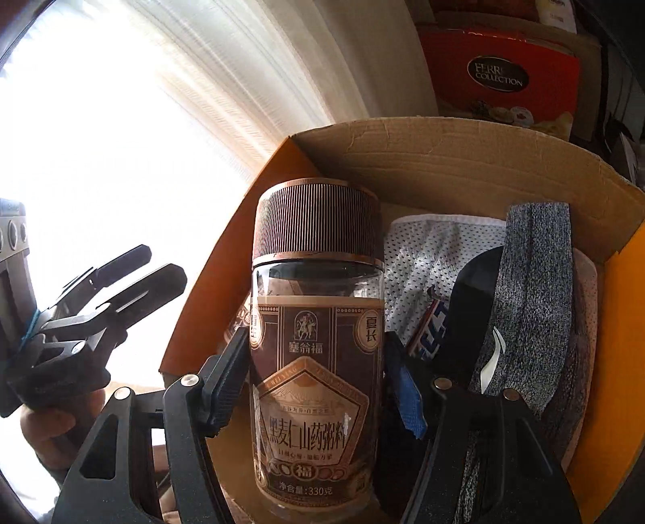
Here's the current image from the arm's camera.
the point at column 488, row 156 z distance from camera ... 12.2 centimeters
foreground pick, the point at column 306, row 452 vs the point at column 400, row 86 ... the point at column 306, row 452
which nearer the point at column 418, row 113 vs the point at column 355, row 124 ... the point at column 355, row 124
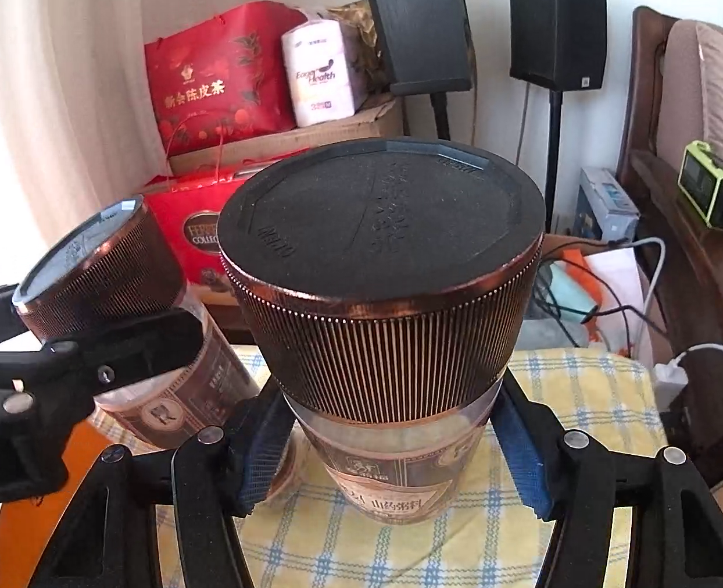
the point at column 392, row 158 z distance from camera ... 8.0 centimeters
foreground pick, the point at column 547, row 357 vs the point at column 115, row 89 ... the point at column 547, row 357
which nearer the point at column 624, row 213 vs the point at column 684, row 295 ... the point at column 684, row 295
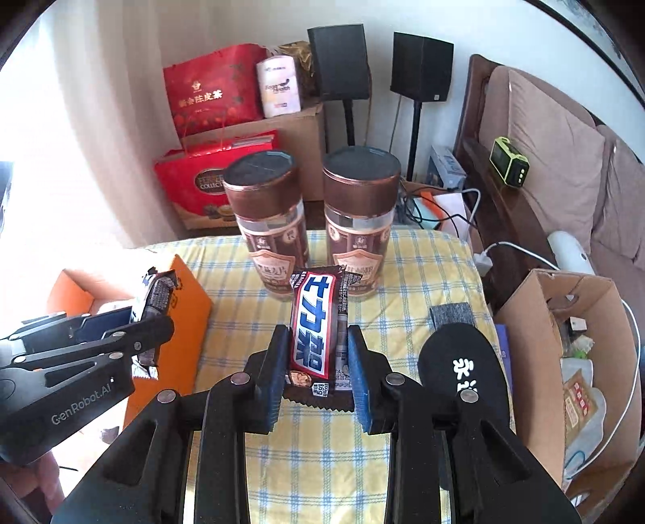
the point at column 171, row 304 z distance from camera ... 20.7 centimeters
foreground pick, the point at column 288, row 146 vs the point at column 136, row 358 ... the point at column 136, row 358
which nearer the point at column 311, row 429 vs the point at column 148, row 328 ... the point at column 148, row 328
